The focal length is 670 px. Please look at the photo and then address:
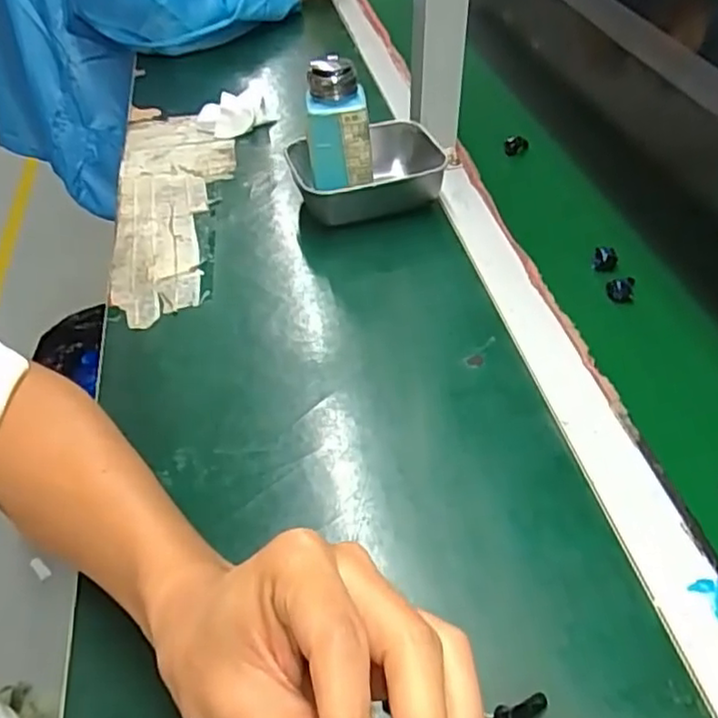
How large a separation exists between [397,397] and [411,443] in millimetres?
41

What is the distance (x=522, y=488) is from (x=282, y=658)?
21.5cm

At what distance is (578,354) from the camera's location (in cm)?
47.9

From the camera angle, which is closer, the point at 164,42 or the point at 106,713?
the point at 106,713

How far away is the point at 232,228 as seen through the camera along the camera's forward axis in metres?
0.619

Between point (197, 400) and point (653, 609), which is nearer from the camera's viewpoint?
point (653, 609)

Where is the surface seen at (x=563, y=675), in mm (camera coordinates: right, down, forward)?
(99, 152, 326)

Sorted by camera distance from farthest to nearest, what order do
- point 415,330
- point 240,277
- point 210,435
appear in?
point 240,277 > point 415,330 > point 210,435

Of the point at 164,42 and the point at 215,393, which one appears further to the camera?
the point at 164,42

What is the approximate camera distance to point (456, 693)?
20.4cm

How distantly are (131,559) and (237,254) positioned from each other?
337 millimetres

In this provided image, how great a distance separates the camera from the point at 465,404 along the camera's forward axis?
0.457m

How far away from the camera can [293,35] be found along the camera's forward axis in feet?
3.090

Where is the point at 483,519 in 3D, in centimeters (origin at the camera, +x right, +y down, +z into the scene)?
(7.2, 9.2, 39.0)

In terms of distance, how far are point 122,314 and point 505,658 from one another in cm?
37.6

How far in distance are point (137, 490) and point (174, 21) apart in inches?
30.66

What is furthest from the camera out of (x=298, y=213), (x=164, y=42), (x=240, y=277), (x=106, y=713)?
(x=164, y=42)

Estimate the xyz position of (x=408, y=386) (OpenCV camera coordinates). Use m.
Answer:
(0.035, 0.019, 0.468)

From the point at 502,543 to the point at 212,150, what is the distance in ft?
1.741

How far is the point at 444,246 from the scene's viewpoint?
1.975 feet

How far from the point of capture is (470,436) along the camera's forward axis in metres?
0.436

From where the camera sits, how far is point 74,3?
3.136 ft

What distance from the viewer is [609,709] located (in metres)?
0.316
